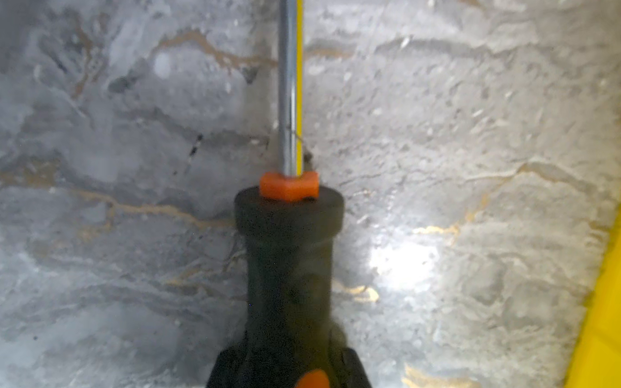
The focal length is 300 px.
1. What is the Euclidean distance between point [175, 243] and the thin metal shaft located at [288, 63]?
5.4 cm
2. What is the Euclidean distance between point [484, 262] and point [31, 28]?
12.9 cm
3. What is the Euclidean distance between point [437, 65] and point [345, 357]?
7.3 cm
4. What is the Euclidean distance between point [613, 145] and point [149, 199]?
12.3 cm
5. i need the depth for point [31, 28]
6.8 cm
